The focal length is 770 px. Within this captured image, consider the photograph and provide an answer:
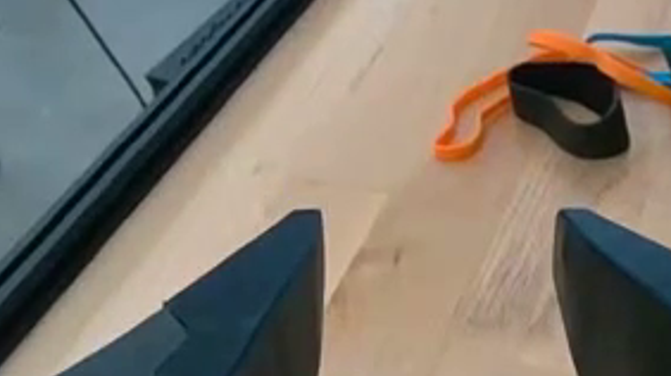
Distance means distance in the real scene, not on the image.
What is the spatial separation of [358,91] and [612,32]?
0.393 feet

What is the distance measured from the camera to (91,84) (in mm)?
2243

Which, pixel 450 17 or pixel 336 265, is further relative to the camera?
pixel 450 17

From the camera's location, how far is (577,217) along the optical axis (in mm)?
104

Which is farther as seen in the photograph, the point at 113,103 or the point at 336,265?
the point at 113,103

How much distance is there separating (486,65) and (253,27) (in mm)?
129

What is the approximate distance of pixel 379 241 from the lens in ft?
0.954

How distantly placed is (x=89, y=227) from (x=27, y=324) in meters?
0.046

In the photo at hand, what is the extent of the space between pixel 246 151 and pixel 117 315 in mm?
93

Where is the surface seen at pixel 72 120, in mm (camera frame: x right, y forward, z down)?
(-713, 2128, -188)

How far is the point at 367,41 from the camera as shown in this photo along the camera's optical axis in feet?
1.281

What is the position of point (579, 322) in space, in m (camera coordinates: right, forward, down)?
(0.031, 0.099, 0.017)

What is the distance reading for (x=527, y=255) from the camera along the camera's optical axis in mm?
266

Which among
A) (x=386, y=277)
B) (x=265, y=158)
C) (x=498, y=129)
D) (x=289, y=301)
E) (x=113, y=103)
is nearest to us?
(x=289, y=301)

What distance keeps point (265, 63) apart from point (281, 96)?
36mm

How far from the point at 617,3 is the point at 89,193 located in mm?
255

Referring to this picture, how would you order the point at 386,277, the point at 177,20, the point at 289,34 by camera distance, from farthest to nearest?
the point at 177,20
the point at 289,34
the point at 386,277

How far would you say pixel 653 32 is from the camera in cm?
33.0

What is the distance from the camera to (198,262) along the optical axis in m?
0.312

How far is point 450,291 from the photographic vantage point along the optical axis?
26.5 cm

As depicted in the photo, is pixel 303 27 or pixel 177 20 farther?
pixel 177 20

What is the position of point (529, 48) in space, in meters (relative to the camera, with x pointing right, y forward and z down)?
(0.090, 0.348, -0.064)

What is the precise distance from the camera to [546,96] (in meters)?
0.289
